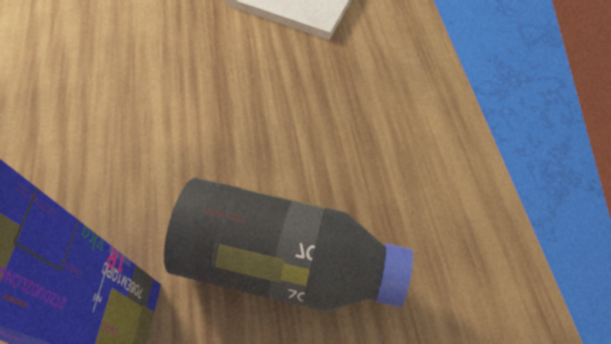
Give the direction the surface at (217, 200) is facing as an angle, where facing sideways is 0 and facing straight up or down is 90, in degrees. 73 degrees
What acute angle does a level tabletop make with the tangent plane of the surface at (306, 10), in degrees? 0 degrees
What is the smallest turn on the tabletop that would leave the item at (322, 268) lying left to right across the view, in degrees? 13 degrees
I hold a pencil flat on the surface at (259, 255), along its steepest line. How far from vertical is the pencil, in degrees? 57 degrees
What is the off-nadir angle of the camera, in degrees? 30 degrees
